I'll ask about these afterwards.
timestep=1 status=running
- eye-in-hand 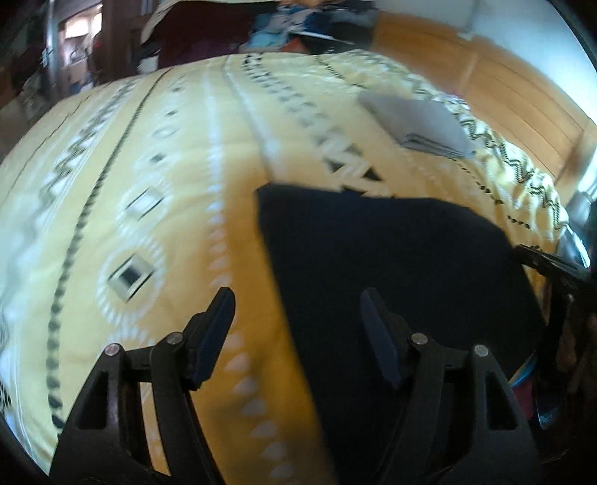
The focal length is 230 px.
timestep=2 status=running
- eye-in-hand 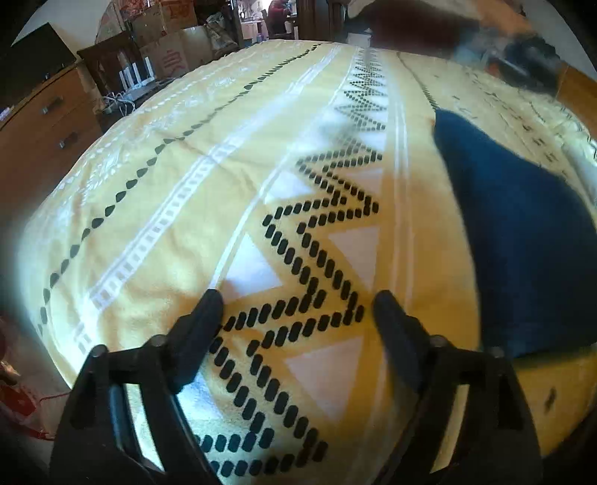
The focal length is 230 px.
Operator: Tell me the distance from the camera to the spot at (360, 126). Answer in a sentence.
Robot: From the viewpoint of this photo, the spot at (360, 126) is 9.7 inches away.
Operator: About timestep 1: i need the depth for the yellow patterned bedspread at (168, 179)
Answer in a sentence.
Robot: The image puts the yellow patterned bedspread at (168, 179) at a depth of 10.1 inches.
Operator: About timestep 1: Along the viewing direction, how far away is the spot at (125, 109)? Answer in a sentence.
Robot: The range from the camera to the spot at (125, 109) is 16.5 inches.
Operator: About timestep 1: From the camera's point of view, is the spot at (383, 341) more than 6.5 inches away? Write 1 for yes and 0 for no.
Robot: 0
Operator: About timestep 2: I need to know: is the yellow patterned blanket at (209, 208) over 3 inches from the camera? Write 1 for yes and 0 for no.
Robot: 1
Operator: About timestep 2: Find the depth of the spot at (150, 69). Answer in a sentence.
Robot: The distance between the lens and the spot at (150, 69) is 35.9 inches.
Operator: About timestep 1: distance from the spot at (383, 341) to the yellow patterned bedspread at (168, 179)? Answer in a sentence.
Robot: The real-world distance between the spot at (383, 341) and the yellow patterned bedspread at (168, 179) is approximately 11.5 inches.
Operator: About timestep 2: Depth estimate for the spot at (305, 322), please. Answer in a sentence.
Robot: The scene depth at the spot at (305, 322) is 4.3 inches.
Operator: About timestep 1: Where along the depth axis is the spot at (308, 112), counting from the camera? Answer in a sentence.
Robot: From where the picture was taken, the spot at (308, 112) is about 17.6 inches away.
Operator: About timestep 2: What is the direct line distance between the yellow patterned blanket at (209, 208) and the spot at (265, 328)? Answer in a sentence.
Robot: The estimated distance from the spot at (265, 328) to the yellow patterned blanket at (209, 208) is 4.1 inches.
